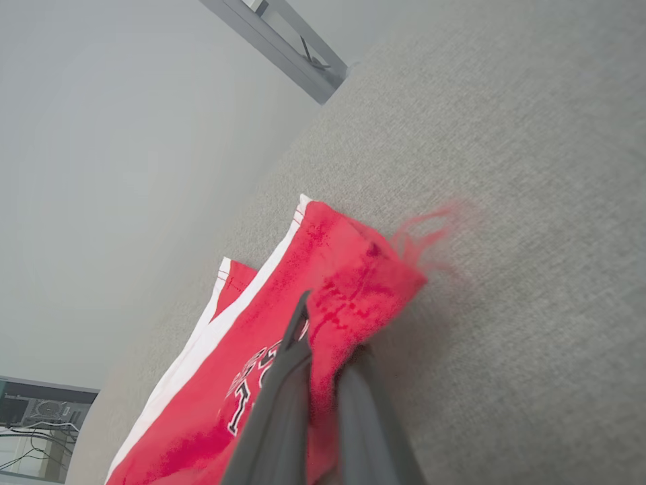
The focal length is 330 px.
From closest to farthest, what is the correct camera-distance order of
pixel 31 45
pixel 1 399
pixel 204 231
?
pixel 31 45
pixel 204 231
pixel 1 399

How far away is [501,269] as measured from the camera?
104 millimetres

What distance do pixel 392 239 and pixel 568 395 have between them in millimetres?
81

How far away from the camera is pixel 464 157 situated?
0.134 m

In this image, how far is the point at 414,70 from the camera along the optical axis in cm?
19.0

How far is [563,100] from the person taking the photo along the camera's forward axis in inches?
4.48

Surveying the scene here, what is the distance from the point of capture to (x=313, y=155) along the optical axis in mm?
241

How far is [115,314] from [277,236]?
0.698 metres

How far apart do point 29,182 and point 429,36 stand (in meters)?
0.626

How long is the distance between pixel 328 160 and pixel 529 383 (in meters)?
0.169

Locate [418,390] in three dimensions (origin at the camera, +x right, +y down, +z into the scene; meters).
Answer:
(0.031, 0.049, 0.106)

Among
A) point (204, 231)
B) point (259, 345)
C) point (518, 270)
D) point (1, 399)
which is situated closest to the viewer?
point (518, 270)

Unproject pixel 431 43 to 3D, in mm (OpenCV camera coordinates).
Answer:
(60, -110, 191)

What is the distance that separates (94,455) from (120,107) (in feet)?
1.541

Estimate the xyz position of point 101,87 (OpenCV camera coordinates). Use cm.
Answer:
(-31.2, -21.8, 47.4)

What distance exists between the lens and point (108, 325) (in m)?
0.753

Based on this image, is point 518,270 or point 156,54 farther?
point 156,54

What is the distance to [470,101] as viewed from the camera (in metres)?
0.145

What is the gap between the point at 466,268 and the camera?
0.113m

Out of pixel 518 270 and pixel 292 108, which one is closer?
pixel 518 270

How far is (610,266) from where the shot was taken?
84 mm

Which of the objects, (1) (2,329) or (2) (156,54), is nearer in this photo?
(2) (156,54)

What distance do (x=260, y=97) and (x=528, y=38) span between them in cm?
45.5
